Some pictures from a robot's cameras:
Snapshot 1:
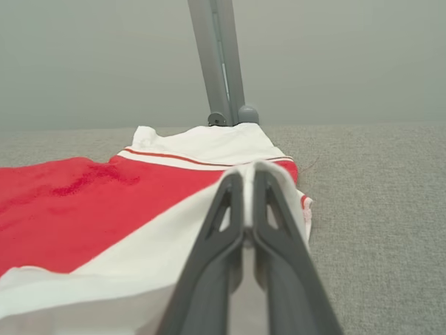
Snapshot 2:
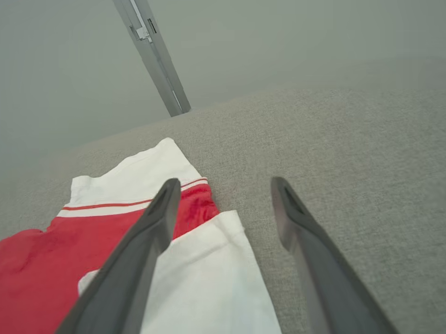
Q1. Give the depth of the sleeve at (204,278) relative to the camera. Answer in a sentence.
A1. I'd estimate 15.0 centimetres.

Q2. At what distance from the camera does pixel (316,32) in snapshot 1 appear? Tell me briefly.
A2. Close to 55.5 centimetres.

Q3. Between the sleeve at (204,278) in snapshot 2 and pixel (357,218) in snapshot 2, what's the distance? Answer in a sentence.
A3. My estimate is 11.4 centimetres.

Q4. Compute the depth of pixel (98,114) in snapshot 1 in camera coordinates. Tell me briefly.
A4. 74.0 centimetres from the camera.

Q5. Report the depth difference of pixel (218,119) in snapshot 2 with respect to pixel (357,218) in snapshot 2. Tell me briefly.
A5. 15.9 centimetres.

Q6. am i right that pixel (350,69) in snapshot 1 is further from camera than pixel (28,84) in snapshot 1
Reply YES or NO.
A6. NO

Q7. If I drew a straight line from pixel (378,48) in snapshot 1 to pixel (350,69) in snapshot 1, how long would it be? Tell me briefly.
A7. About 5.1 centimetres.

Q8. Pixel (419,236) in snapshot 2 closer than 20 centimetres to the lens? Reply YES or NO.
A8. YES

